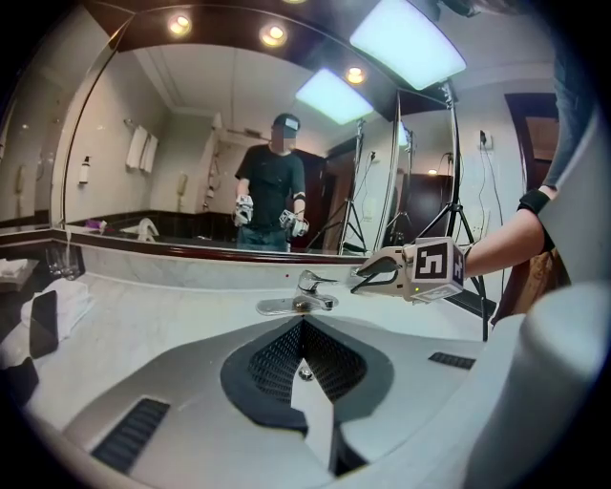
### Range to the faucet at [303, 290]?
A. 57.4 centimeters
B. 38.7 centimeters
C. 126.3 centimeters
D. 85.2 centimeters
B. 38.7 centimeters

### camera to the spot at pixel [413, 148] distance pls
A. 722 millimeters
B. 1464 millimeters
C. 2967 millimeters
A. 722 millimeters

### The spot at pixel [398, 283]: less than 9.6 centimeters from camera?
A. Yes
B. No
B. No

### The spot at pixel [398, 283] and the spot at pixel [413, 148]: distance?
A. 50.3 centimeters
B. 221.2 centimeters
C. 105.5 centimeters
C. 105.5 centimeters

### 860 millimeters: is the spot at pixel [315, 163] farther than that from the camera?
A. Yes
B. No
A. Yes

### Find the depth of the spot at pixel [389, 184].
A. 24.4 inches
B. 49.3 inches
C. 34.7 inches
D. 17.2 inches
C. 34.7 inches

